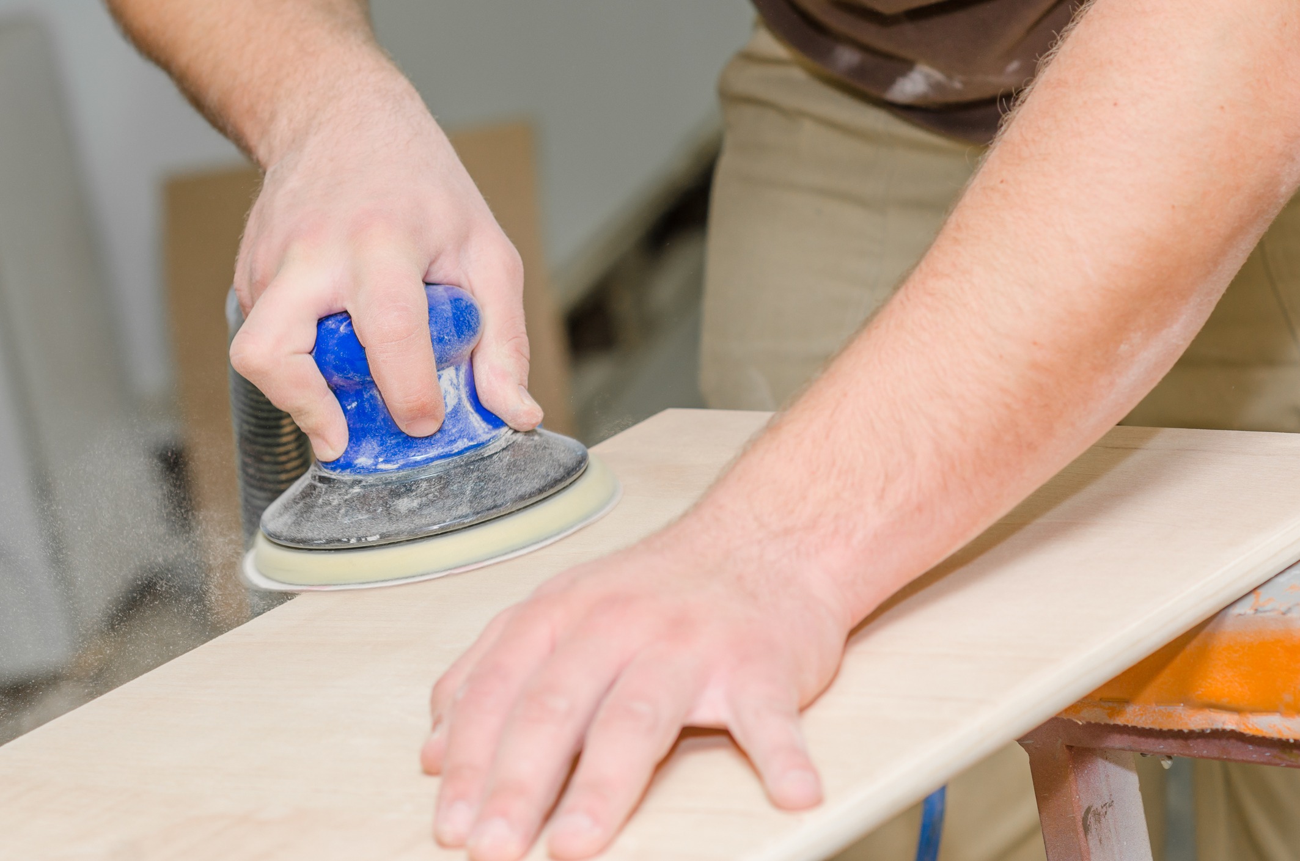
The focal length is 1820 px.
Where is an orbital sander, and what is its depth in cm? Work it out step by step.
Position in the image: (422, 478)
Endpoints: (260, 524), (580, 443)
Span in the image = √((580 - 260)² + (524 - 443)²) = 330 px
True span ≈ 13.5 cm
Depth = focal length · true span / span in the image = 1820 · 13.5 / 330 = 74.5 cm
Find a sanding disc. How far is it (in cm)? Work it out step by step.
Position in the image: (436, 548)
Endpoints: (249, 584), (615, 503)
Span in the image = √((615 - 249)² + (584 - 503)²) = 375 px
True span ≈ 15.1 cm
Depth = focal length · true span / span in the image = 1820 · 15.1 / 375 = 73.3 cm
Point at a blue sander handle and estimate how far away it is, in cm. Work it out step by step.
Position in the image: (372, 409)
Endpoints: (323, 466), (481, 328)
Span in the image = √((481 - 323)² + (466 - 328)²) = 210 px
True span ≈ 8.7 cm
Depth = focal length · true span / span in the image = 1820 · 8.7 / 210 = 75.4 cm
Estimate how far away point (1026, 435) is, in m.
0.66
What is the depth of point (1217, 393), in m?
1.03
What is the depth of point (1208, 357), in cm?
102.3
